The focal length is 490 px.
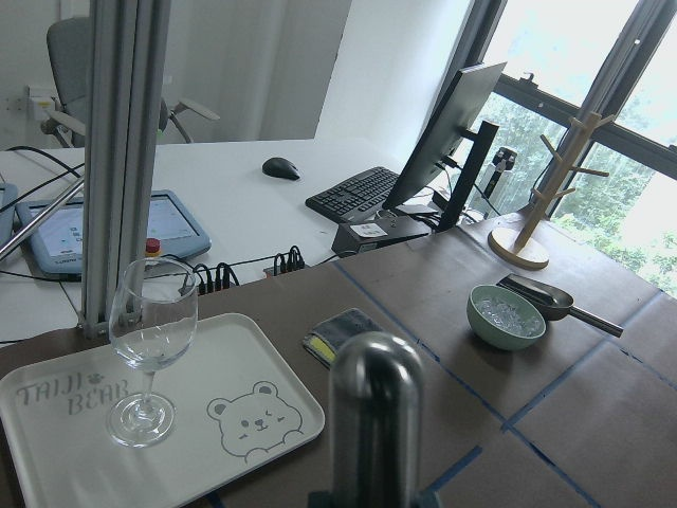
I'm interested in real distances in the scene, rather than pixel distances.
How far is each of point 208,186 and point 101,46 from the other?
2.611ft

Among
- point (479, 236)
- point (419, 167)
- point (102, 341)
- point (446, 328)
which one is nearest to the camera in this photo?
point (102, 341)

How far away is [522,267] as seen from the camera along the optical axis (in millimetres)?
1118

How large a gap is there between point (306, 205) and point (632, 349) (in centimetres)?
80.2

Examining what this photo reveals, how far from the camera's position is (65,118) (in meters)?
1.620

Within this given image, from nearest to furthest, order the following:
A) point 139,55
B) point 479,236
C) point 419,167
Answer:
1. point 139,55
2. point 419,167
3. point 479,236

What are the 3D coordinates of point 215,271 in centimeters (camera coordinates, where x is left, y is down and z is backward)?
(23.3, 2.7, -92.9)

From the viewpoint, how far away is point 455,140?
1.204 metres

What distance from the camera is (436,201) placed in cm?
149.9

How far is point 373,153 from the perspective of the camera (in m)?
1.756

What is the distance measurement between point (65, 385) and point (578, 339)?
85.1cm

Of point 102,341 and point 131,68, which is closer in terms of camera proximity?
point 131,68

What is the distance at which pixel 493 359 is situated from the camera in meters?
0.805

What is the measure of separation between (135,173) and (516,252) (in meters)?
0.891

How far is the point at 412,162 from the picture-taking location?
3.315 ft

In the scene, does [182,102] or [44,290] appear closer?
[44,290]

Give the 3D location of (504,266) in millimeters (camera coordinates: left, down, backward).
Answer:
(-367, 21, -1096)

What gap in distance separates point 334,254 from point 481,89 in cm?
51.1

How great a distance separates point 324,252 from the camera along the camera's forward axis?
1.123 metres

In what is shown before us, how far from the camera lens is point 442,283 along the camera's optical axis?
37.77 inches

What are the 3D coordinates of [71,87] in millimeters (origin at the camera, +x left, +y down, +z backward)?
(924, -586, -1694)

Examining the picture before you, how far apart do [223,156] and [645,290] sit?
1.162 m

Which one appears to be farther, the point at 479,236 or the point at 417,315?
the point at 479,236
